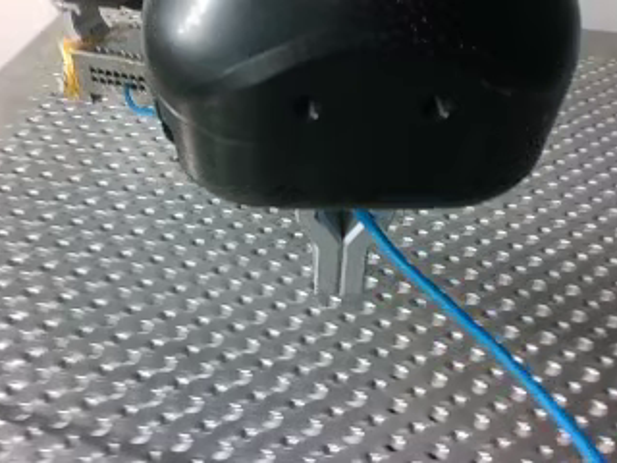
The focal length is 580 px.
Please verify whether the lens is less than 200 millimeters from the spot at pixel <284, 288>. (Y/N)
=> N.
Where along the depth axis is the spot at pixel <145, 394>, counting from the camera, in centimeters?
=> 29.2
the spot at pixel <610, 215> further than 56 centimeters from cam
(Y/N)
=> N.
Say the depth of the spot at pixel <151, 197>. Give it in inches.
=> 15.7
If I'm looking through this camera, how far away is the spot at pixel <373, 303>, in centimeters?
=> 34.4
